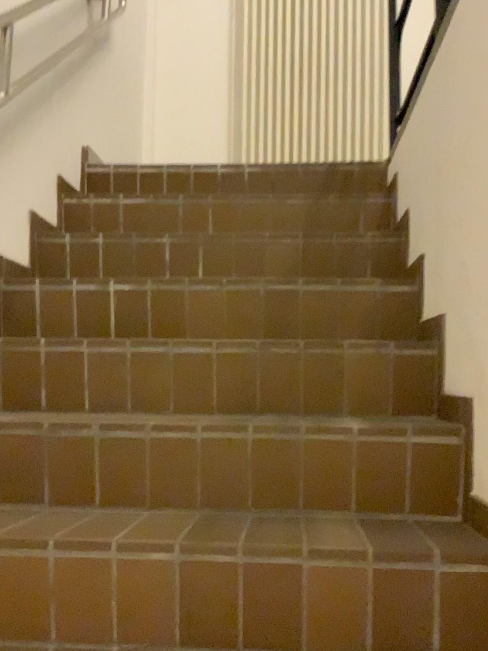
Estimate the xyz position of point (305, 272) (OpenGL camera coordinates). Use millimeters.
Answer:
(169, 146, -2146)

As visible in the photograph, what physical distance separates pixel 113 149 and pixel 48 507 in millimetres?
2157

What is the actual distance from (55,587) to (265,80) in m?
3.40

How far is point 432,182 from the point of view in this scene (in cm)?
210

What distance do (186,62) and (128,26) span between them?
656 mm

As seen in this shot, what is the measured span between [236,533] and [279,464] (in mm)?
261

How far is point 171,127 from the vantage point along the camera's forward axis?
13.8 feet

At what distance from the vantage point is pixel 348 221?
2.46 metres

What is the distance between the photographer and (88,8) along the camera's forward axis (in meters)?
2.92

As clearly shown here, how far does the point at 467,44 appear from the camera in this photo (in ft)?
5.56

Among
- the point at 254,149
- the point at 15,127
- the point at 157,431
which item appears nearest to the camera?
the point at 157,431

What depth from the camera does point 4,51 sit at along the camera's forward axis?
83.3 inches

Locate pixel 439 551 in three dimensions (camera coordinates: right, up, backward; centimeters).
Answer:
(31, -36, -124)

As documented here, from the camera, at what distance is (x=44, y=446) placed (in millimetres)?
1575

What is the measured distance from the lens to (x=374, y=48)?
4.00m

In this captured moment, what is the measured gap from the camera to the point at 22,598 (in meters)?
1.28

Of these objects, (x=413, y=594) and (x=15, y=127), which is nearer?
(x=413, y=594)

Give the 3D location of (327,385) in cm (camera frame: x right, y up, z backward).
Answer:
(20, -14, -183)

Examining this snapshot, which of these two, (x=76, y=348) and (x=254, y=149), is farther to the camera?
(x=254, y=149)

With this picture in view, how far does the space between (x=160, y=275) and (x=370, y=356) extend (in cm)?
66

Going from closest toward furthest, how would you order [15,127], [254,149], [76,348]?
[76,348]
[15,127]
[254,149]

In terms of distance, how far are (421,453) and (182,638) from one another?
57cm
